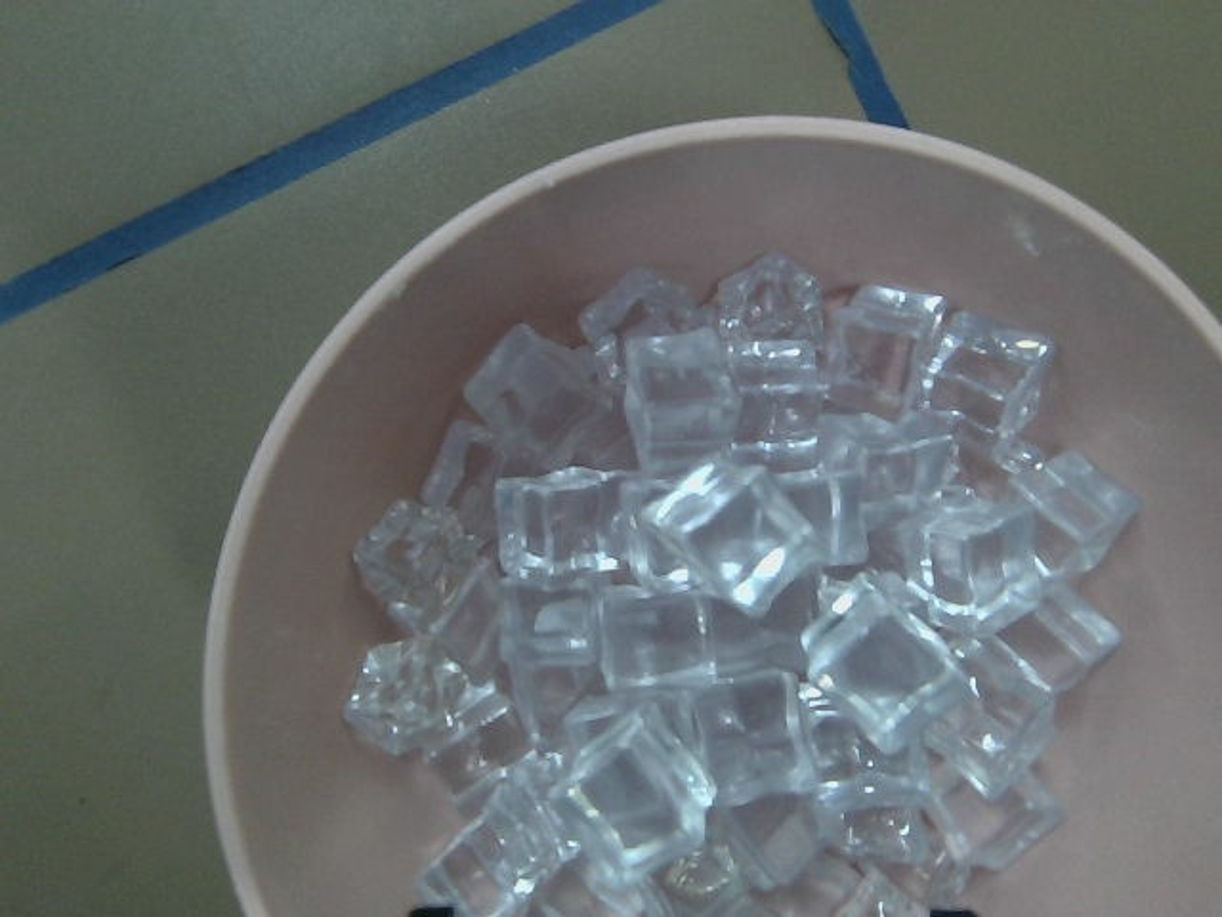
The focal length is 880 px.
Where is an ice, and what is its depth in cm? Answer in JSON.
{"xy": [728, 520], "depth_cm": 16.4}
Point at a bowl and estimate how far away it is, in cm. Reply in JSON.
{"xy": [333, 826], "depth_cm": 17.6}
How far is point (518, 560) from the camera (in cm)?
19.8
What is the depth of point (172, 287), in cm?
24.7
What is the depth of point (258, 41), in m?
0.25
